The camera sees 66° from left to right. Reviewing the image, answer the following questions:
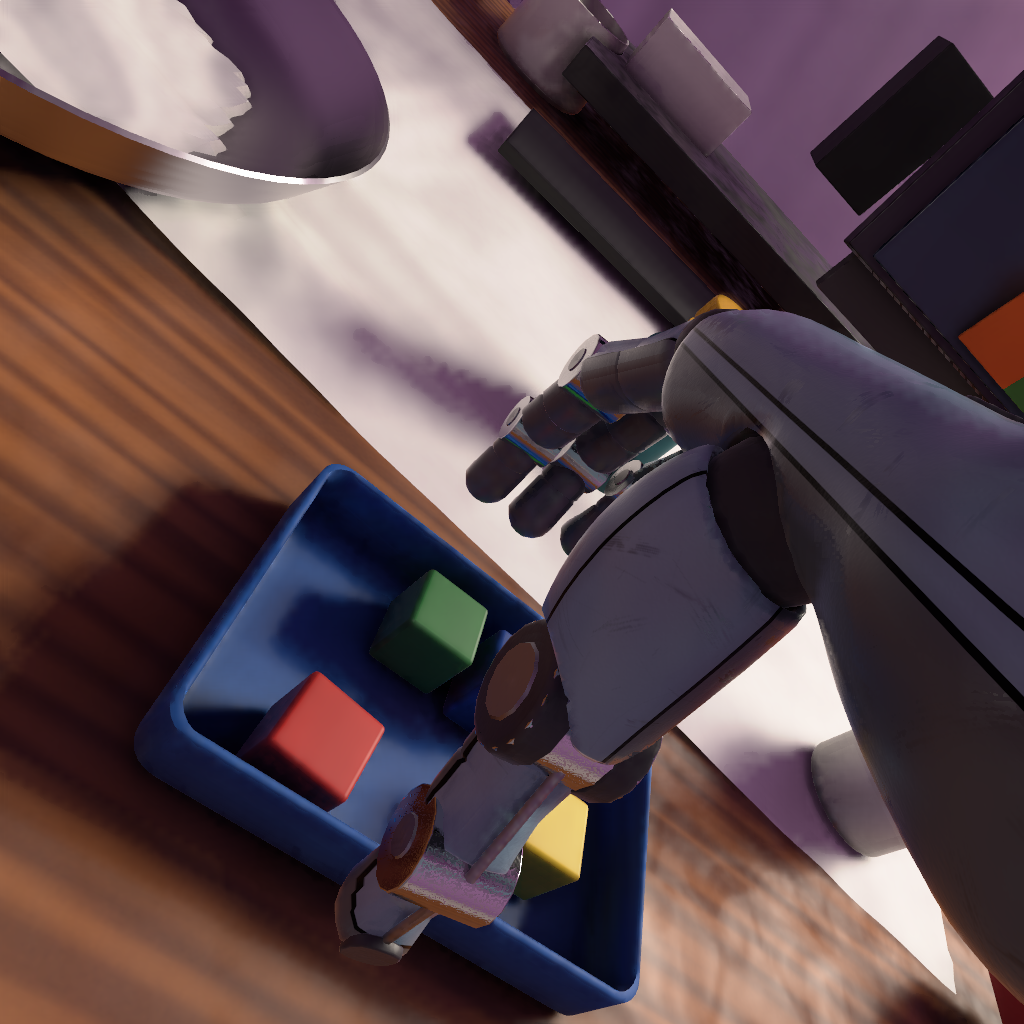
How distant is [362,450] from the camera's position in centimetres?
34.3

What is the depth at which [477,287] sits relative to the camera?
1.620ft

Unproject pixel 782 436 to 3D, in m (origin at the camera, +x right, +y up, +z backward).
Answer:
(0.035, 0.010, -0.102)

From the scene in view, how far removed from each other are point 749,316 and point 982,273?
2.511 ft

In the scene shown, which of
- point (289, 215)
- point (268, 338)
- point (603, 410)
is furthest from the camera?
point (289, 215)

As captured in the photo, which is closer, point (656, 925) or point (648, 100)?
point (656, 925)

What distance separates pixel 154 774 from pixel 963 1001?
17.69 inches

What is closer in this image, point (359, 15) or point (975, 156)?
point (359, 15)

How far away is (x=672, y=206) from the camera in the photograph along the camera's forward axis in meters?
0.98

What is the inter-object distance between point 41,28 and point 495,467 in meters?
0.29

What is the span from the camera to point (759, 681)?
46.6 cm

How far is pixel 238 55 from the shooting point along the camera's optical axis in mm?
428

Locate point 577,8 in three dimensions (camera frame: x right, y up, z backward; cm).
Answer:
(6.6, 51.0, -79.7)

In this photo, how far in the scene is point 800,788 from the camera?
43.4cm

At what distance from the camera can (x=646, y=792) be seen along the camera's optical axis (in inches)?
11.79

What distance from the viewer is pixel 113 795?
0.20m

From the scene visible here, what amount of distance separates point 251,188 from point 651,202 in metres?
0.70

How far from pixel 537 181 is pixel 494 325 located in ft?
0.74

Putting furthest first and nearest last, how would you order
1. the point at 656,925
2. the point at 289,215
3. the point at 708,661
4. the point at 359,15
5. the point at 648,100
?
the point at 648,100
the point at 359,15
the point at 289,215
the point at 656,925
the point at 708,661

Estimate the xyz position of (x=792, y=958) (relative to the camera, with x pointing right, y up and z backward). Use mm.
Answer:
(125, -199, -351)

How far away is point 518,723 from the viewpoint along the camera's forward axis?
118mm

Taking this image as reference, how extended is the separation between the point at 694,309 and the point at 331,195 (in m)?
0.39
